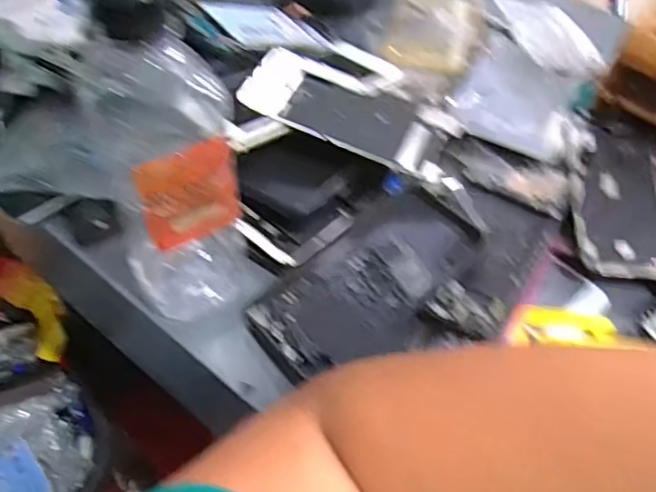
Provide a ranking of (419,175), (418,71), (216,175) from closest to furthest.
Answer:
(216,175)
(419,175)
(418,71)

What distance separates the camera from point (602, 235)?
1.282ft

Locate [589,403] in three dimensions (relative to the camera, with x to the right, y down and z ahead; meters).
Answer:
(0.085, 0.051, 0.193)

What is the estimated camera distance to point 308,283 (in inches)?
14.57

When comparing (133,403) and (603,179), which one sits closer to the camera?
(603,179)

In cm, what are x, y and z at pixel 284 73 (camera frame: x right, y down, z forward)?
(-3.0, -12.2, 43.1)

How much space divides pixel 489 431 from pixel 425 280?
0.167 meters

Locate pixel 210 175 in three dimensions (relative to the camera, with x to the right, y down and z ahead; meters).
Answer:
(-0.057, -0.034, 0.298)

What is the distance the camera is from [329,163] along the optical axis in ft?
1.339

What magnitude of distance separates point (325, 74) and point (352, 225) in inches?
4.59

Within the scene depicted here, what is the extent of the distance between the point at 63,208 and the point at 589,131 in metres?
0.374

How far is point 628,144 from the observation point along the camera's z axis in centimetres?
43.1

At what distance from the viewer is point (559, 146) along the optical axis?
1.422 ft

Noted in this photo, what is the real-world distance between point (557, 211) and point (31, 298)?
64.9 centimetres

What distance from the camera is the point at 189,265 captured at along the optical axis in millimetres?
386

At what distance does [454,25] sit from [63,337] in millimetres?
539

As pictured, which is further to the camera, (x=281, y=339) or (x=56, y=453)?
(x=56, y=453)

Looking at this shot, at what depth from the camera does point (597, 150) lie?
16.95 inches

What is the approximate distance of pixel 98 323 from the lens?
0.656 m

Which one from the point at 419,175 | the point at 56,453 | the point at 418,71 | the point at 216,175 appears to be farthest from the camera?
the point at 56,453

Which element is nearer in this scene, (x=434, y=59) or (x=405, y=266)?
(x=405, y=266)

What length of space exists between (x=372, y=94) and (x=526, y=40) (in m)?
0.146

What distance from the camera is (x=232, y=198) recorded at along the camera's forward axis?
1.038 ft
